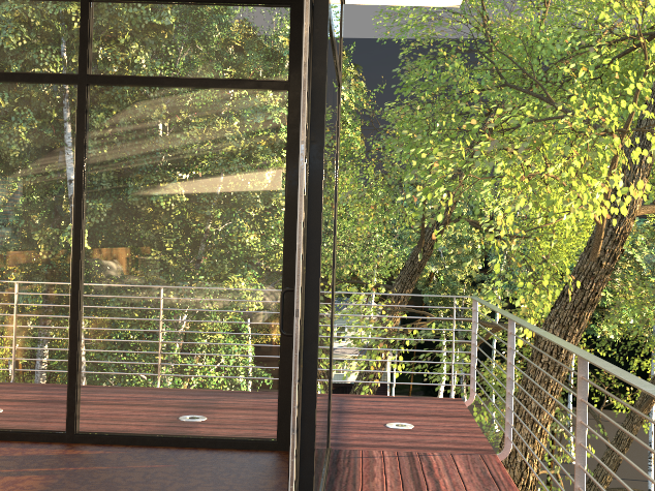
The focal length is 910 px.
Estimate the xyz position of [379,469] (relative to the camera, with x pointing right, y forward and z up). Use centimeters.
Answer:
(26, 464, -114)

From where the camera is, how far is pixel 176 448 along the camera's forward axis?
503 centimetres

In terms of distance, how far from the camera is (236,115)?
5033 mm

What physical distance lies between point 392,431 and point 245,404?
3.39ft

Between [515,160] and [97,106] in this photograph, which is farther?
[515,160]

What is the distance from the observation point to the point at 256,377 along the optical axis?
5038 millimetres

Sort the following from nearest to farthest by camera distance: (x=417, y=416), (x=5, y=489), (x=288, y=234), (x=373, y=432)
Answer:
1. (x=5, y=489)
2. (x=288, y=234)
3. (x=373, y=432)
4. (x=417, y=416)

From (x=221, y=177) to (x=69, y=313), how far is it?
1.14 metres

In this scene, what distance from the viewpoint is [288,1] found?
501 centimetres

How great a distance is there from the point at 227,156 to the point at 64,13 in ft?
3.95

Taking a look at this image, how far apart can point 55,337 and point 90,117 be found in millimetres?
1231

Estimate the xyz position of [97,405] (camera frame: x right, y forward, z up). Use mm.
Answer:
(-1267, 5076, -882)

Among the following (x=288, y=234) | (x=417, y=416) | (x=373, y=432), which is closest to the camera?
(x=288, y=234)

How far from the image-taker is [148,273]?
5.06 m

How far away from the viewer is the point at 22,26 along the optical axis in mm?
5078

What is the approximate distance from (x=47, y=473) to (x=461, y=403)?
3182mm

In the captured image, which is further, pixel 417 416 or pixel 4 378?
pixel 417 416

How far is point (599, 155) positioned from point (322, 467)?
299cm

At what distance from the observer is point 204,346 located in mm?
5049

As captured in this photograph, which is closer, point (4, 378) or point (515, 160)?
point (4, 378)

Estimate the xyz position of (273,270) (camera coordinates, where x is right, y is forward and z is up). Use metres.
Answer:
(-0.30, 5.03, -0.14)

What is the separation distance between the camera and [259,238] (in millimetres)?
5033

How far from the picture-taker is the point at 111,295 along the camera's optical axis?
5.07 meters
